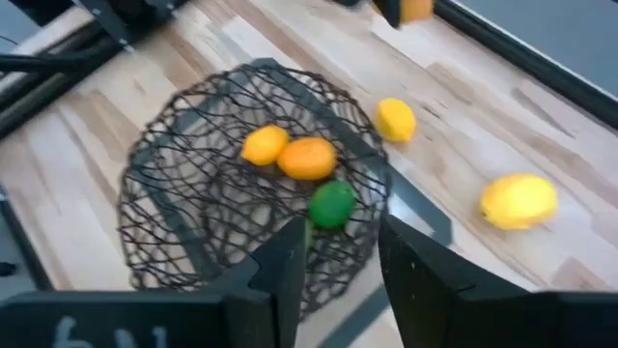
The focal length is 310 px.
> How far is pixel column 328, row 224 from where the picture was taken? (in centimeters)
38.9 cm.
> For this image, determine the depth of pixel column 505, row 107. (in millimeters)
455 mm.
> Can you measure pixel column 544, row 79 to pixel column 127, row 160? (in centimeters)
65.3 cm.
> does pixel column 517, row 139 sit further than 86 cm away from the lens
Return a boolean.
False
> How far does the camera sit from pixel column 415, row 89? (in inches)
19.0 in.
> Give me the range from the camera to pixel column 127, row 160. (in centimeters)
50.7 cm.
